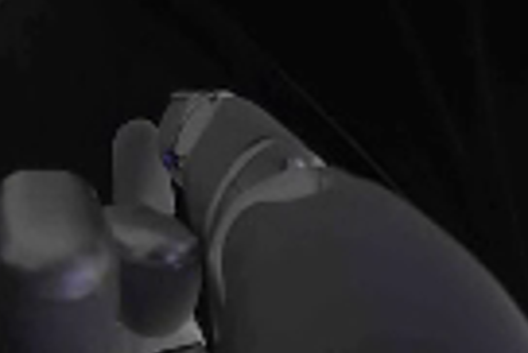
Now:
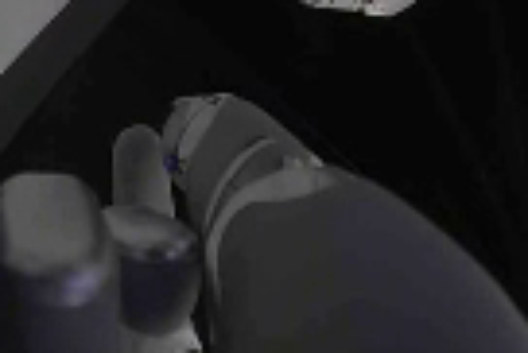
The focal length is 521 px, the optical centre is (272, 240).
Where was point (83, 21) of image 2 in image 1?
out of view
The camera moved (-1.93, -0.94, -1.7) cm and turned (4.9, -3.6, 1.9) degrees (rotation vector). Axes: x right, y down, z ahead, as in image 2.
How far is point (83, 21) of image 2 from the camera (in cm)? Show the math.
In image 1: out of view, so can't triangulate
Estimated depth: about 43.3 cm
